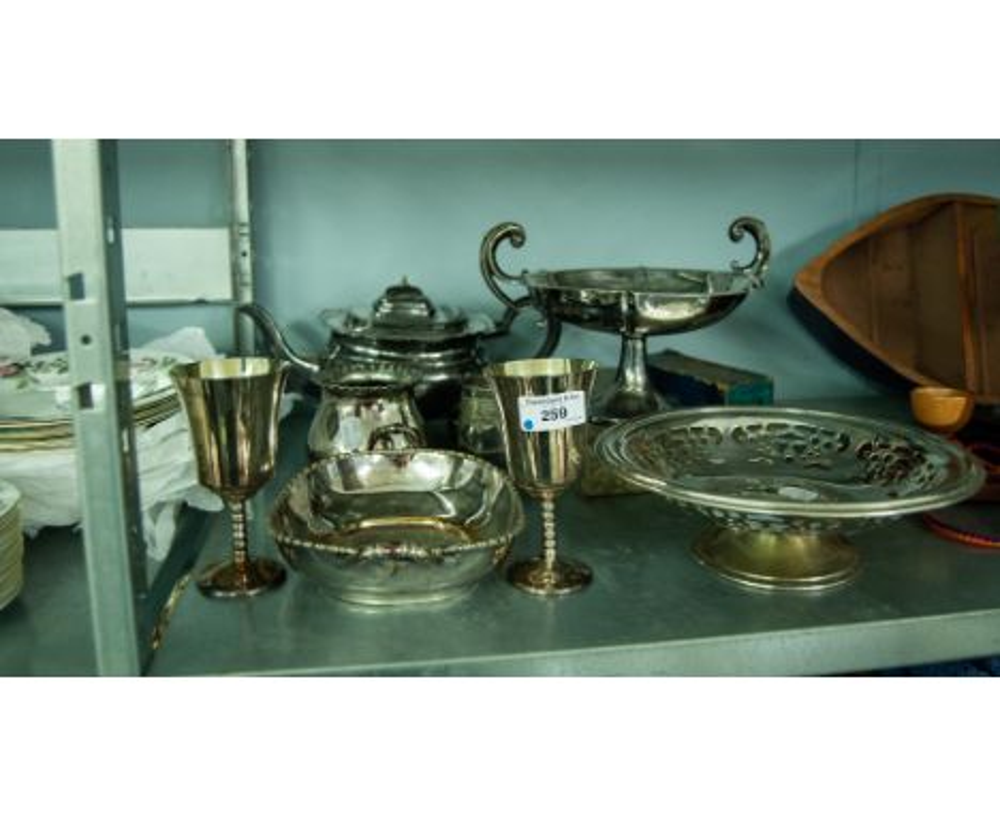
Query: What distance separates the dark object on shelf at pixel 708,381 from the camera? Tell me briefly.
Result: Close to 121.9 cm.
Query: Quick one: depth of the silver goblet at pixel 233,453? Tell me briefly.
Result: I'd say 94.6 cm.
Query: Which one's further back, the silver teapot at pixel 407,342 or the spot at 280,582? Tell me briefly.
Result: That's the silver teapot at pixel 407,342.
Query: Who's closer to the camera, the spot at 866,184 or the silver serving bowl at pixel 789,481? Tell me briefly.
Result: The silver serving bowl at pixel 789,481 is closer.
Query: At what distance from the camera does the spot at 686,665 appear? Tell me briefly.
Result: Roughly 91.1 cm.
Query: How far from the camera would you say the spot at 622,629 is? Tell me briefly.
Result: 92.6 cm, roughly.
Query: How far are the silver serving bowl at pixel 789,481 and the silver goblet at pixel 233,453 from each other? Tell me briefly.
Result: They're about 41.8 cm apart.
